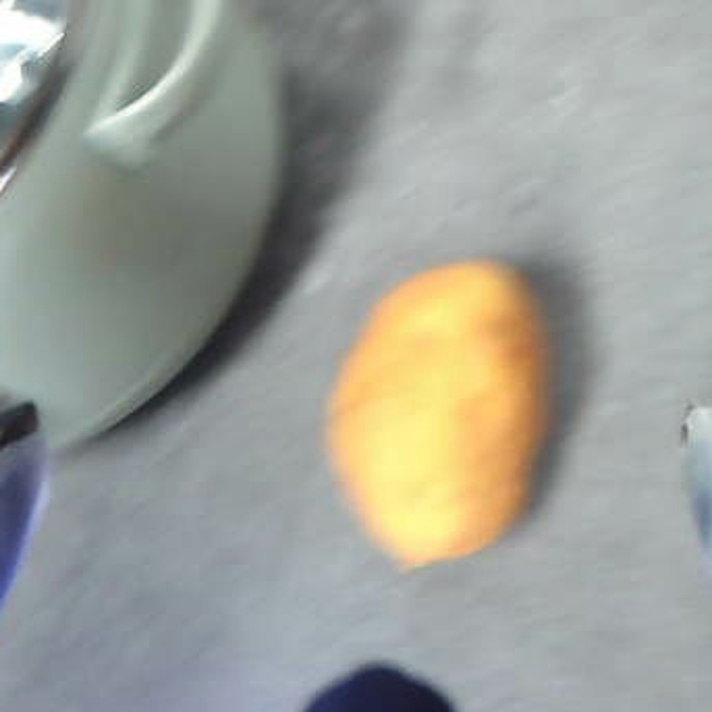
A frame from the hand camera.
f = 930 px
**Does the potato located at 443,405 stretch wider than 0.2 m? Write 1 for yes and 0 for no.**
0

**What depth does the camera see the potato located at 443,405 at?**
10.8 in.

